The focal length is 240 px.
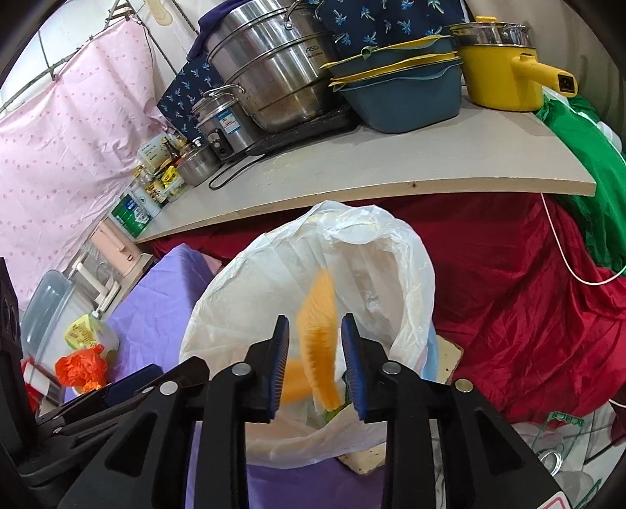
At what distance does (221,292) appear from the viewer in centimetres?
28.4

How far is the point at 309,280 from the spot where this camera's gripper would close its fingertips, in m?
0.198

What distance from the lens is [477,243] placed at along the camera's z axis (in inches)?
13.46

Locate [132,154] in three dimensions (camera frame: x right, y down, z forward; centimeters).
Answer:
(-96.2, -57.5, 91.6)

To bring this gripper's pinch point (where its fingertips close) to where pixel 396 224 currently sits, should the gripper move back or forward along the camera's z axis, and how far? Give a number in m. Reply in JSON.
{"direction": "forward", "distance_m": 0.059}

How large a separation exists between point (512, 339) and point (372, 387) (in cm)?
56.1

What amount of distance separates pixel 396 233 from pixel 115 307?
0.894 metres

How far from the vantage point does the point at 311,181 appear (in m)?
0.320

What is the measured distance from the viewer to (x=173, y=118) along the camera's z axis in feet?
3.225

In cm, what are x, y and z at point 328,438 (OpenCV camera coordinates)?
(0.8, 9.7, 10.9)

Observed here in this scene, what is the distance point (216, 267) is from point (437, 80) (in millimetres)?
629

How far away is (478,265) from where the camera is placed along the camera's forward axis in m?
0.376

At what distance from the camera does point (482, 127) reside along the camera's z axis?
9.42 inches

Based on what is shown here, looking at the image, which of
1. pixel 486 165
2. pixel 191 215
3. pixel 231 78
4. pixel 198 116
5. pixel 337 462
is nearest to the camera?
pixel 486 165

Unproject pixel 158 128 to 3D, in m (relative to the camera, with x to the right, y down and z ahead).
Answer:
(-0.874, -0.753, 0.993)

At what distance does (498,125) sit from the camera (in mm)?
227

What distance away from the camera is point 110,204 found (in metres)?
0.838

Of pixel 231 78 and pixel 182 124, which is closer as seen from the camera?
pixel 231 78

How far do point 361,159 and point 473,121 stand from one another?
19.4 cm

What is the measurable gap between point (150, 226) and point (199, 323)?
0.846 metres

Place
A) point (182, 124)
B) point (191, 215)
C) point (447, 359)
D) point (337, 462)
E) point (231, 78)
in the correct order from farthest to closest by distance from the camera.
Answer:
point (182, 124), point (191, 215), point (231, 78), point (447, 359), point (337, 462)

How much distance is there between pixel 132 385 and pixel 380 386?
16.6 cm

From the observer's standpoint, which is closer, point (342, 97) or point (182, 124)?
point (342, 97)

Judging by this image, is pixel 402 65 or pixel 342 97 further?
pixel 342 97

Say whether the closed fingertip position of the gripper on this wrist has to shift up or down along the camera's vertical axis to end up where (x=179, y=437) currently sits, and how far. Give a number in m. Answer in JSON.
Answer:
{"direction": "down", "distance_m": 0.017}

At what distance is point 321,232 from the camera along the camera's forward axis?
0.266 m

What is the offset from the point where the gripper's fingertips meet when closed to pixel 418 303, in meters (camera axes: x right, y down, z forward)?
(0.062, -0.012, 0.009)
